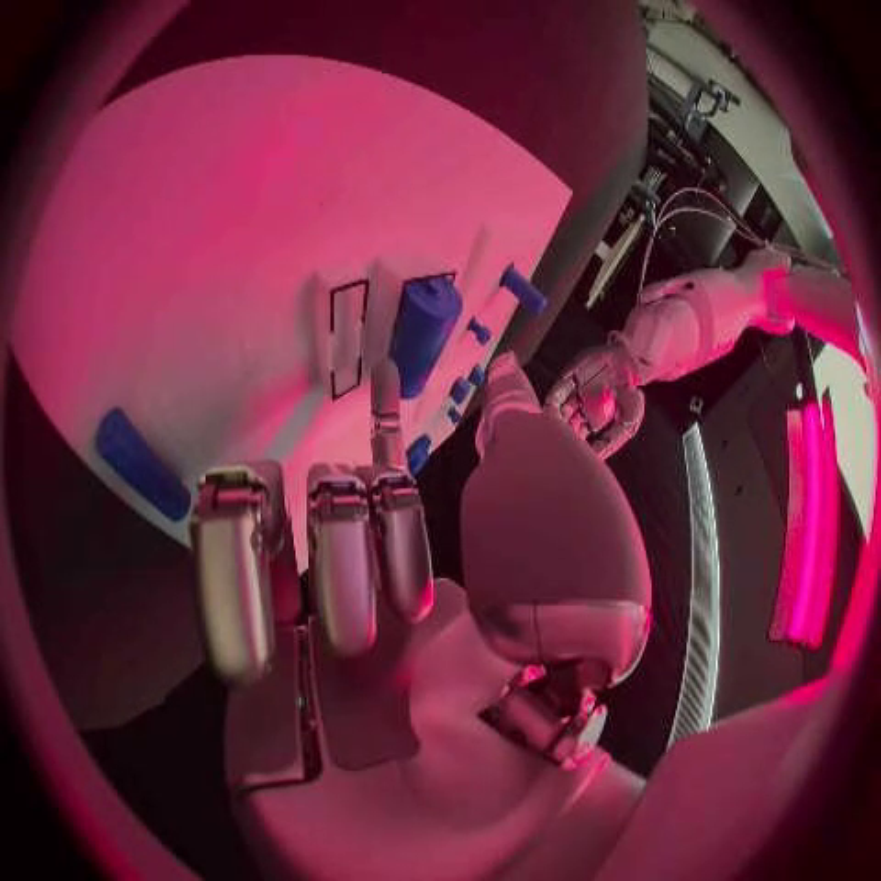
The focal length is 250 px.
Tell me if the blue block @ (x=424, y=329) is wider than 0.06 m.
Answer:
Nope
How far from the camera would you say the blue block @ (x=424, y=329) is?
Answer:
Around 0.114 m
